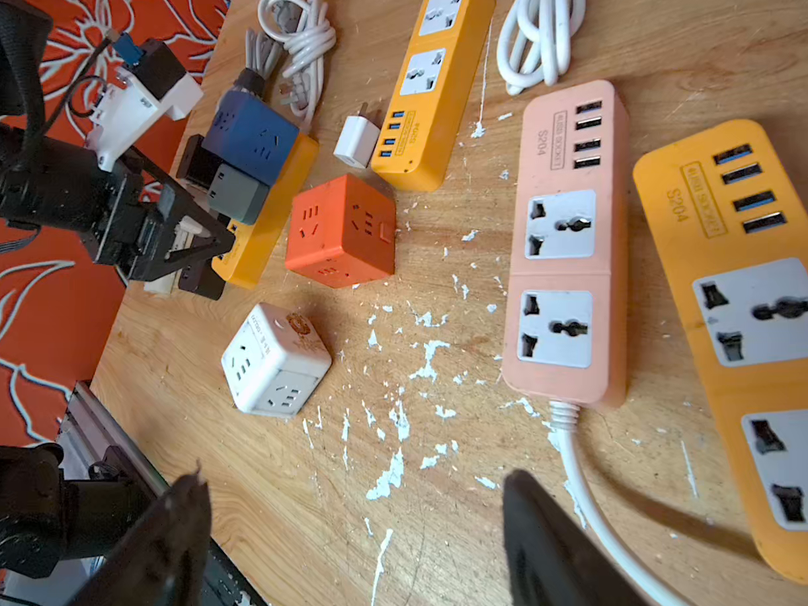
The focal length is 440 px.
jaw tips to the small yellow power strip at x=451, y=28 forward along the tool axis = 30.3 centimetres.
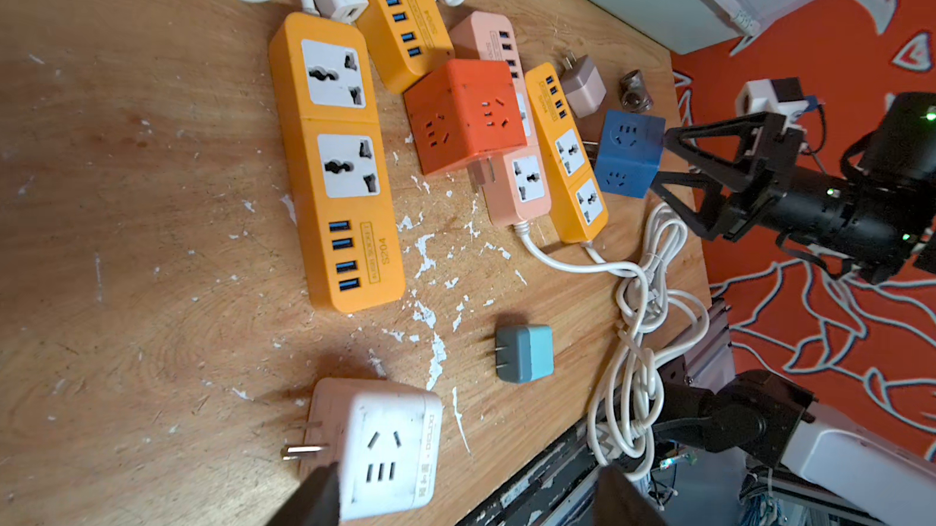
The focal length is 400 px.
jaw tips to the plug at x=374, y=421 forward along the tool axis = 8.2 centimetres.
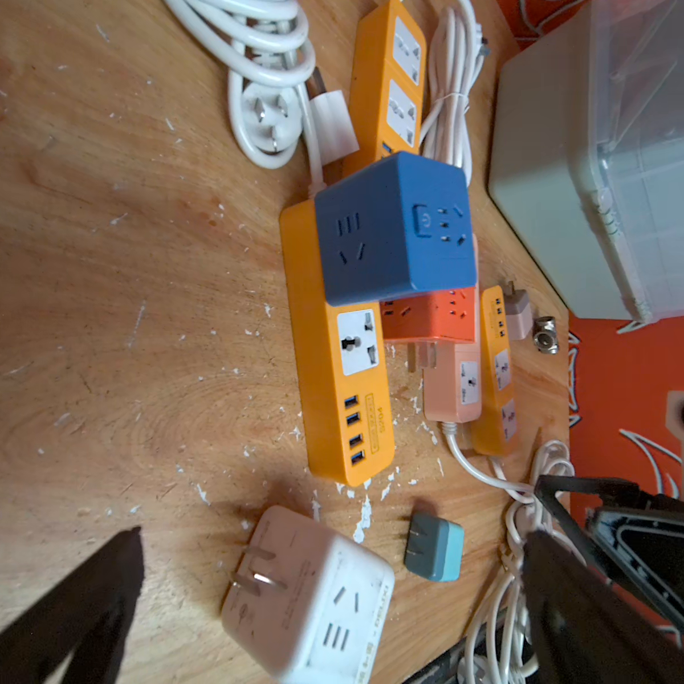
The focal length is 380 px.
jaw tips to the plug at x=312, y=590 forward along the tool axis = 3.8 centimetres.
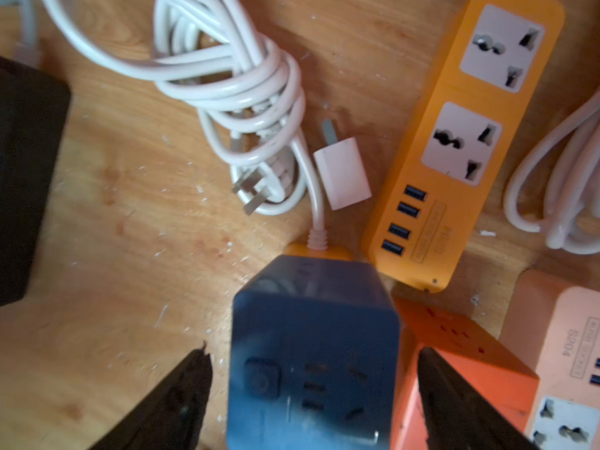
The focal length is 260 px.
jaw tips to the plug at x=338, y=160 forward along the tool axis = 8.4 centimetres.
